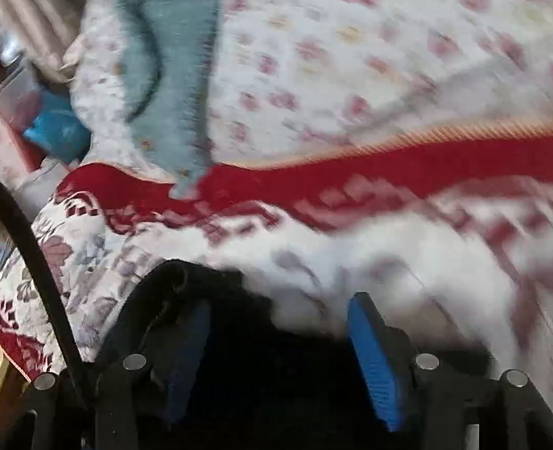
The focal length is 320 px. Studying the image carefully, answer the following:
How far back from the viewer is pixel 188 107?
44.5cm

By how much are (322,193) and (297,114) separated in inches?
4.82

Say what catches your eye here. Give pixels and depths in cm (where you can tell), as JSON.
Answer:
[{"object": "blanket", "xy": [529, 245], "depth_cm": 15.4}, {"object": "teal garment", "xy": [172, 23], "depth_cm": 42.6}, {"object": "pants", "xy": [271, 395]}]

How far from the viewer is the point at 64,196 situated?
0.673 m

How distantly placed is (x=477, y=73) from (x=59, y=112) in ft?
4.052

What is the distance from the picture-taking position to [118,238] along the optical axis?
1.936 ft

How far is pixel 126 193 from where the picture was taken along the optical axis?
2.133ft

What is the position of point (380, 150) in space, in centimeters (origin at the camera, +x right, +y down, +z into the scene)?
(11.1, -7.9, 32.2)

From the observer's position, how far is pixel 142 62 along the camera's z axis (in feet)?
1.531

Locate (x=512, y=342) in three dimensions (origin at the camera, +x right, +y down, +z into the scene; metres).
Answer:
(0.122, 0.061, 0.122)

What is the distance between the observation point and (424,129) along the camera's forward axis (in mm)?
300

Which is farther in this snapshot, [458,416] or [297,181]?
[297,181]

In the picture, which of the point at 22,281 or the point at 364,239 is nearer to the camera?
the point at 364,239

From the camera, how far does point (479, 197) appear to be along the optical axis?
0.206m

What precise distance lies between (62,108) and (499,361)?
1334mm

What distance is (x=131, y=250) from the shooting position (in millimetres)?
470

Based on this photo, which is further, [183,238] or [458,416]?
[183,238]

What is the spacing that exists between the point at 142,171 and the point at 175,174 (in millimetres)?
141
